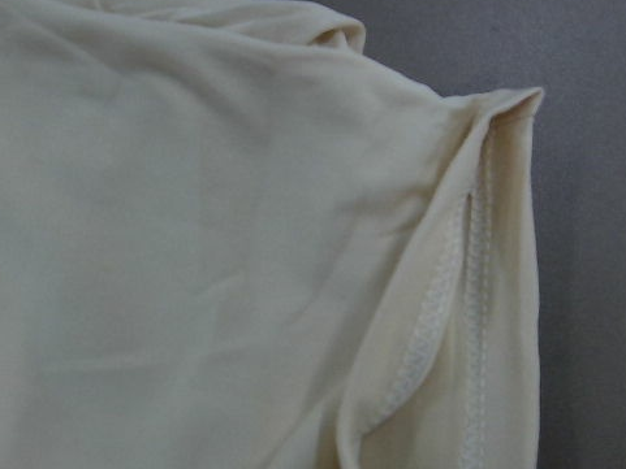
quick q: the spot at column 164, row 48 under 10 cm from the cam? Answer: no
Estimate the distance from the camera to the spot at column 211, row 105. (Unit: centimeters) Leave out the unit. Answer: 18.8
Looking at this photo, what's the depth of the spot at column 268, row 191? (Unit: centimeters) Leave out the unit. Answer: 18.5
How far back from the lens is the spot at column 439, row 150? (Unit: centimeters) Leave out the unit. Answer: 18.6
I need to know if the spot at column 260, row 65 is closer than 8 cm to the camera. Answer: no
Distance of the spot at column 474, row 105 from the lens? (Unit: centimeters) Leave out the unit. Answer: 18.7
